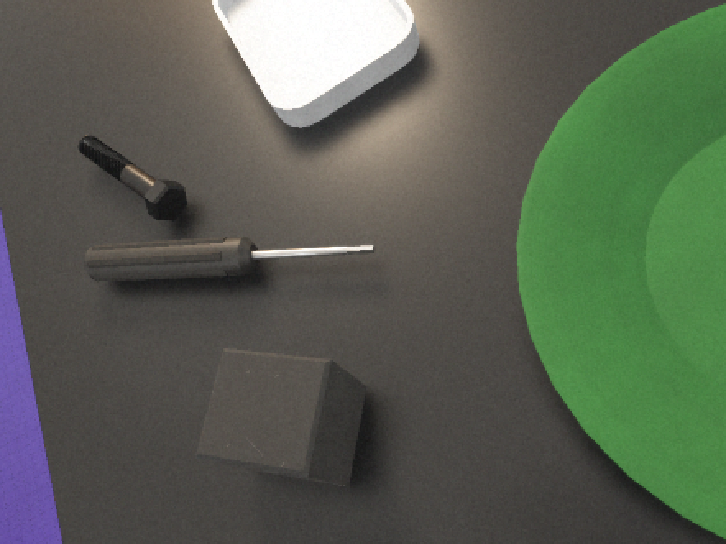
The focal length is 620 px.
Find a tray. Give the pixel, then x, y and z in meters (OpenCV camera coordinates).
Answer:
(316, 22), at (-0.021, -0.111, 0.285)

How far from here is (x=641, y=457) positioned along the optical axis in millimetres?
164

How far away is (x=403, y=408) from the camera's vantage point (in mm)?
206

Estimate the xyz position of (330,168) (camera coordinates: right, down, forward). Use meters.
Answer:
(-0.013, -0.041, 0.254)

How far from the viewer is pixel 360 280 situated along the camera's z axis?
23.0cm

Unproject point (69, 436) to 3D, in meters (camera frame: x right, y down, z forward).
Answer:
(-0.114, 0.064, 0.241)

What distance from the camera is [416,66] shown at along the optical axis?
0.858 feet

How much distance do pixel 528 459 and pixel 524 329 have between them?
0.139 feet

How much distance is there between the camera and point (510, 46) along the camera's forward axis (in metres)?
0.251

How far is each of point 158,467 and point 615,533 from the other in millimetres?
157

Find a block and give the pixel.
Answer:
(283, 416)

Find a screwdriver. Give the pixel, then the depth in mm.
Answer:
(191,258), 238 mm

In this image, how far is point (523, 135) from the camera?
0.765 ft

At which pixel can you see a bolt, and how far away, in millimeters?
(155, 191), 257 millimeters

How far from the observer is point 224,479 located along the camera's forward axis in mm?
215

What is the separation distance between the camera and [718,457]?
162mm
